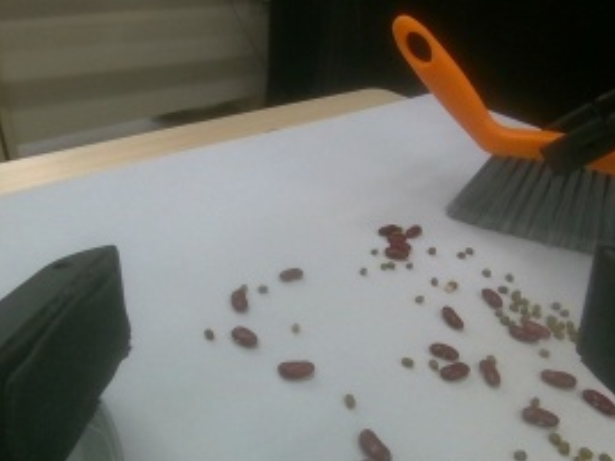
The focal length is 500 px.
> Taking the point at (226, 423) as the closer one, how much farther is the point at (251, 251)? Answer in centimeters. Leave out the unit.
11.1
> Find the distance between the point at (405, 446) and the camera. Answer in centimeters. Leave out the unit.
21.5
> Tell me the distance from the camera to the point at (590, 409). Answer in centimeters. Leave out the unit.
23.9
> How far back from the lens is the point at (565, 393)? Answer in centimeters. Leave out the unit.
24.7
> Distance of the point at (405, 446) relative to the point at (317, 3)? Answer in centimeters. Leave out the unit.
146.6
